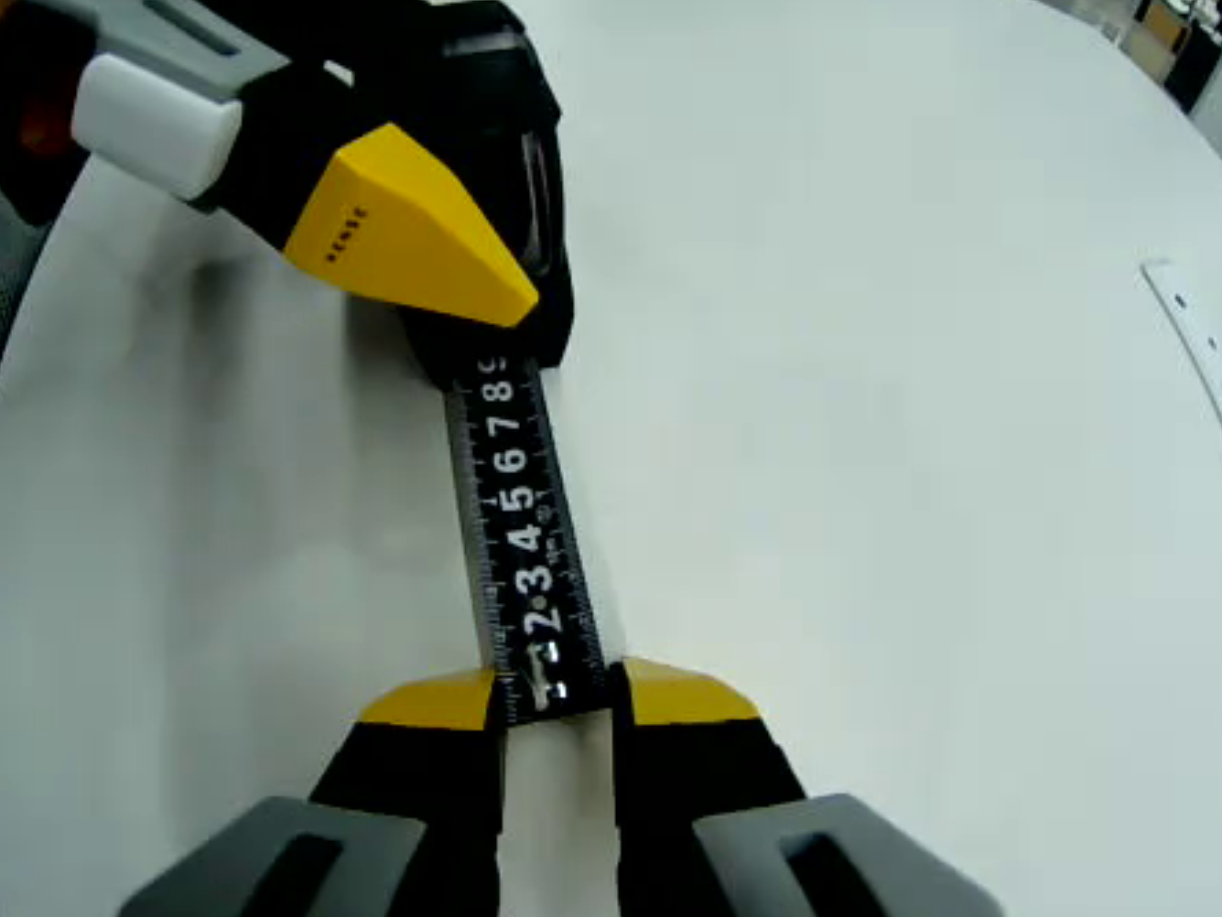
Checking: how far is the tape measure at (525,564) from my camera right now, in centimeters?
The tape measure at (525,564) lies at roughly 12.4 cm from the camera.

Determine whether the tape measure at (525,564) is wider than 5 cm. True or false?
False.

